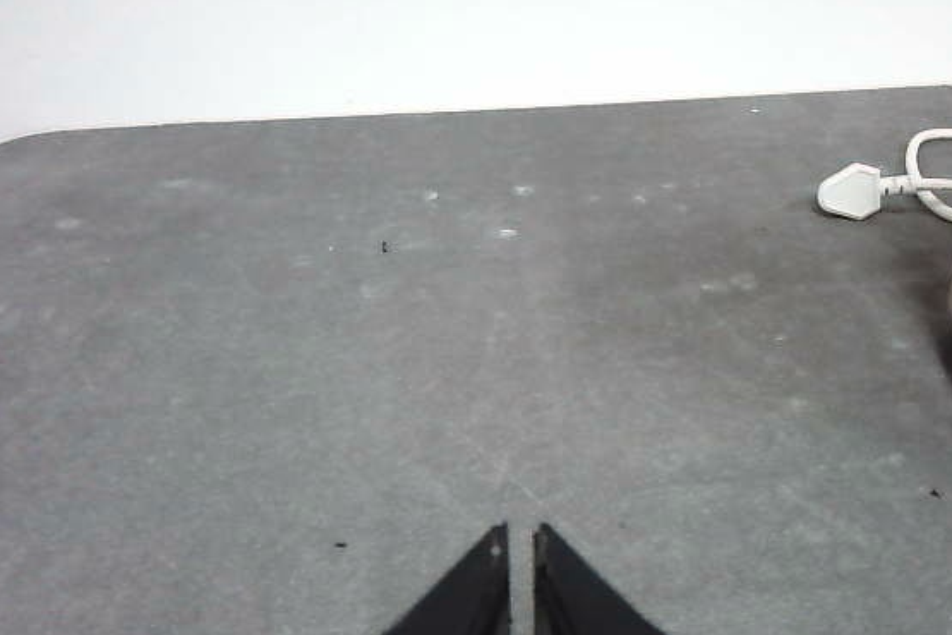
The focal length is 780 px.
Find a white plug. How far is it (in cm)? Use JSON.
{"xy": [856, 187], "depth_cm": 48.9}
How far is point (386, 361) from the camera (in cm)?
37.3
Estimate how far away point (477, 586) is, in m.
0.105
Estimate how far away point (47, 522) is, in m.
0.290
